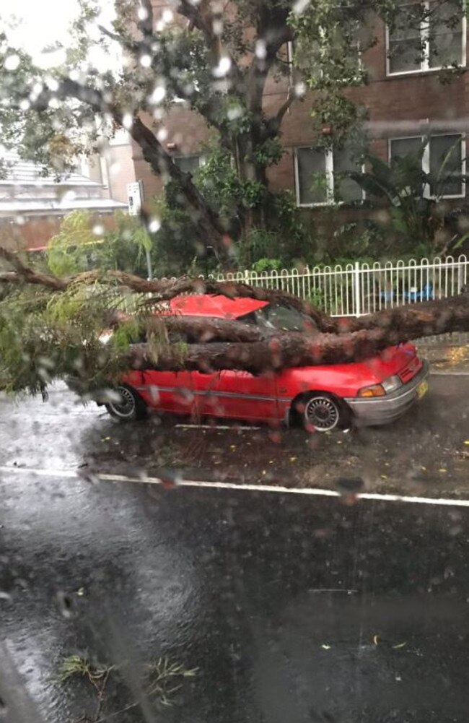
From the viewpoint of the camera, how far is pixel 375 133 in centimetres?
1606

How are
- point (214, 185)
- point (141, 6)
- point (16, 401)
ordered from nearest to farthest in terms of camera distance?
point (16, 401) → point (141, 6) → point (214, 185)

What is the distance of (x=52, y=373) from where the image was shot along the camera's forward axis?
612 centimetres

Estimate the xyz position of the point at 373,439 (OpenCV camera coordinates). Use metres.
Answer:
(1.48, 0.83, 6.81)

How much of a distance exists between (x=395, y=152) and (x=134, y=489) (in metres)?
13.3

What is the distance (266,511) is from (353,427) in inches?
78.1

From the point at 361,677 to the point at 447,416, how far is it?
4.66 m

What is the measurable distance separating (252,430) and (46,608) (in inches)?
143

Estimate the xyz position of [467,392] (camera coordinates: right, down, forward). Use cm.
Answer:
(303, 40, 828)

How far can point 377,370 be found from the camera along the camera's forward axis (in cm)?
679

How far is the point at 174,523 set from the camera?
530cm

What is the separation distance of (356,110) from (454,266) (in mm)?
3534

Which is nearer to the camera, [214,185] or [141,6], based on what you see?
[141,6]

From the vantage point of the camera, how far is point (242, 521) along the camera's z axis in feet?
17.1

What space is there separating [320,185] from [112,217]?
5208 millimetres

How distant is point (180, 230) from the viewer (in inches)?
618

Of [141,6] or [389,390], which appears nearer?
[389,390]

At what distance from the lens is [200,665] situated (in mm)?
3459

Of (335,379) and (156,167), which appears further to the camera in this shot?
(156,167)

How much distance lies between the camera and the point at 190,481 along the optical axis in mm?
6211

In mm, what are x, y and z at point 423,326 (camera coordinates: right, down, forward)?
(1809, -332, 6121)

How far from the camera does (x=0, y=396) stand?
977 cm

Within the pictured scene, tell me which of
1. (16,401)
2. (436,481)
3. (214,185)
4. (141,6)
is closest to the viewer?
(436,481)
